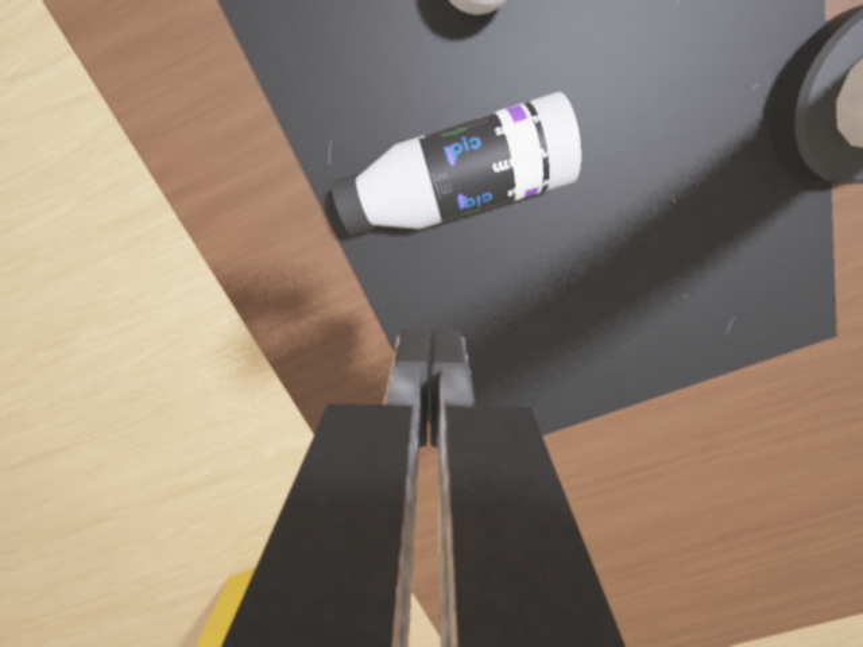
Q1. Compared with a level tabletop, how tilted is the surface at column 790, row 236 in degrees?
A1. 0

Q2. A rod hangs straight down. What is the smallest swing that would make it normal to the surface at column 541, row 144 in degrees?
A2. 4

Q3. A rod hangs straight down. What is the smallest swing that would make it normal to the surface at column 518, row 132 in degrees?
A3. 27

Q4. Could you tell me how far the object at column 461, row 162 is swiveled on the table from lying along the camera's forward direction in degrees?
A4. 76

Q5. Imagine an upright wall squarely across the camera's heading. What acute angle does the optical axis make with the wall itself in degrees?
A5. 22

